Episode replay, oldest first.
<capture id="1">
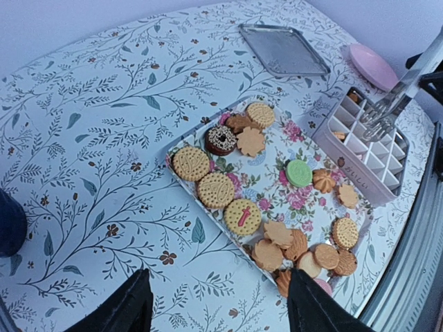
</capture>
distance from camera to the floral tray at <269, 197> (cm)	32.0
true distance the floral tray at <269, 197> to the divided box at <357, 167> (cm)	15.5
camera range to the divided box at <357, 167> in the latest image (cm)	33.2
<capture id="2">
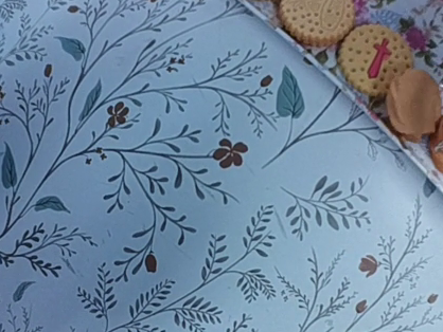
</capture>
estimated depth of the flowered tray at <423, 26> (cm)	20.4
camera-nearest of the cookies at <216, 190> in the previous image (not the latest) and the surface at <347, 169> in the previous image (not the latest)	cookies at <216, 190> in the previous image (not the latest)
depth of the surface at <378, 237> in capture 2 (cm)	19.4
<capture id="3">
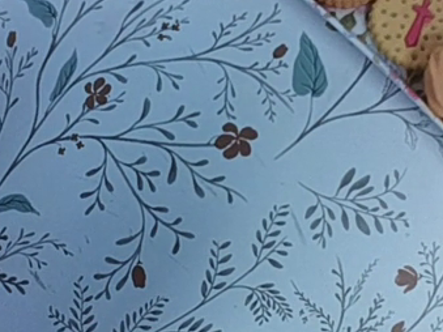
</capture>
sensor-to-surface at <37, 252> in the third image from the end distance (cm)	22.1
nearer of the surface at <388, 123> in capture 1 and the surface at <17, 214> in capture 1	surface at <17, 214> in capture 1
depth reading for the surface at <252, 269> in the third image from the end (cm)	27.5
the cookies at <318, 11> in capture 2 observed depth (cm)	20.2
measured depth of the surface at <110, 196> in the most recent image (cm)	21.4
